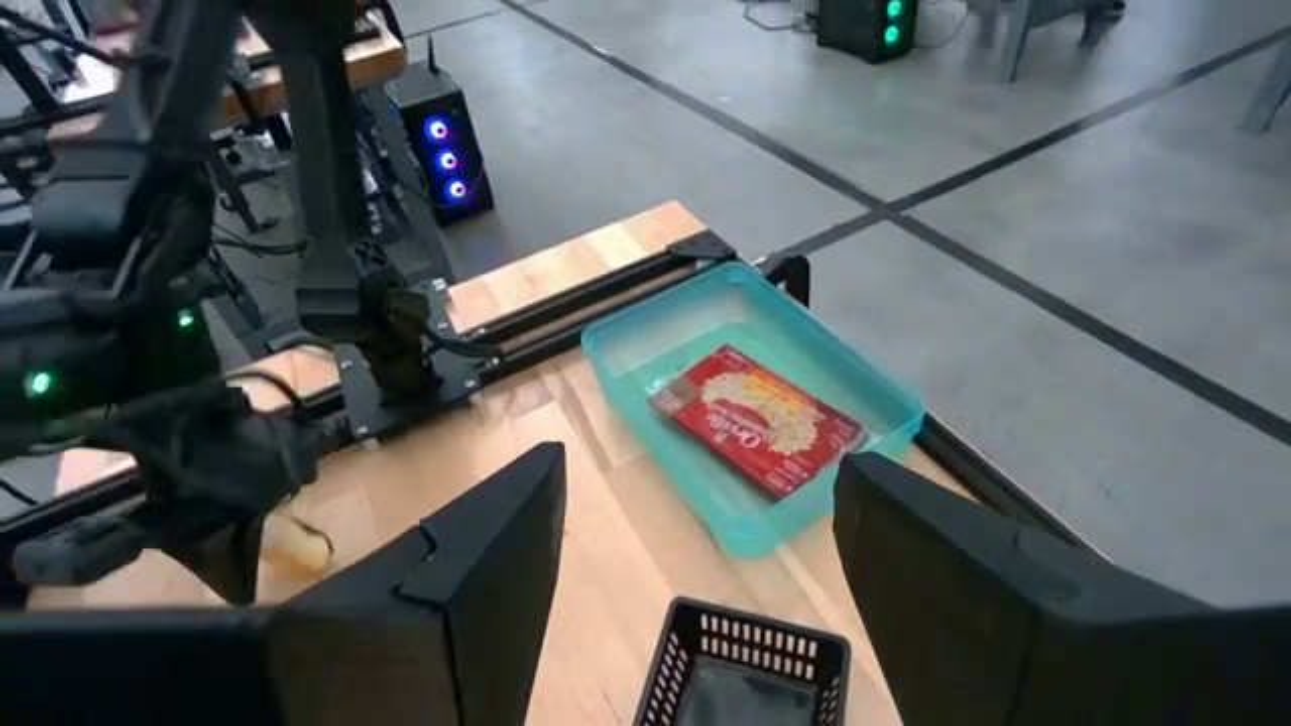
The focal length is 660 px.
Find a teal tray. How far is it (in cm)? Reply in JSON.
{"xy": [723, 309], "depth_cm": 68.2}
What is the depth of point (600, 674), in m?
0.44
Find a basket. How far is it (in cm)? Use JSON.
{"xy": [747, 668], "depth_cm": 43.0}
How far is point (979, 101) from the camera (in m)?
2.85
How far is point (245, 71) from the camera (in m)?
1.53
